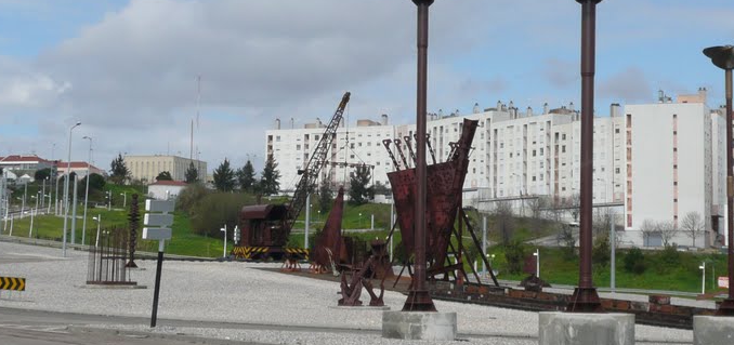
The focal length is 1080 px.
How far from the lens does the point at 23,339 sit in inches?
761

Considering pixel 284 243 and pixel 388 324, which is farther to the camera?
pixel 284 243

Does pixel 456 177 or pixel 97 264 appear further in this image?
pixel 97 264

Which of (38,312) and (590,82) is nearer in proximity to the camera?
(590,82)

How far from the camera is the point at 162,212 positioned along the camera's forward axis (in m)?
23.4

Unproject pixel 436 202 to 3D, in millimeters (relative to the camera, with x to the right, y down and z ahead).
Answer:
(2662, 1154, 40967)

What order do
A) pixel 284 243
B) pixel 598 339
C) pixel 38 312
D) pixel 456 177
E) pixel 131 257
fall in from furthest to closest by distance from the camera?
1. pixel 284 243
2. pixel 131 257
3. pixel 456 177
4. pixel 38 312
5. pixel 598 339

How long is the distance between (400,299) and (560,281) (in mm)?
39555

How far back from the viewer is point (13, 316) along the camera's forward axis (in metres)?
27.6

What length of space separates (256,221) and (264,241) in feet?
6.06

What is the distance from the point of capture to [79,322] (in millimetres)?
25409

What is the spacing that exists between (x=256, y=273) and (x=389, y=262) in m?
6.73

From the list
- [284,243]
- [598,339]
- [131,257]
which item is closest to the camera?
[598,339]

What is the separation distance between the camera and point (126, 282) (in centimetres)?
4151

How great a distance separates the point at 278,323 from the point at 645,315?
11.6 m

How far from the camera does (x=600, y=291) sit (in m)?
64.6

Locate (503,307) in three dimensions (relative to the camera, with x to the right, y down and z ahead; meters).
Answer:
(4.79, 4.73, 37.53)

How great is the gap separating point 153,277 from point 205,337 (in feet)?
94.8

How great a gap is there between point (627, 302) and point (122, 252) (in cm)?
2200

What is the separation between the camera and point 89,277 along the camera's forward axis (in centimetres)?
4424

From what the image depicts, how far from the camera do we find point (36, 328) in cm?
2288

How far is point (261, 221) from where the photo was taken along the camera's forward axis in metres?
70.8

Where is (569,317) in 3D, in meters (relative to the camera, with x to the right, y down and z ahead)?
(3.18, 2.27, 16.75)
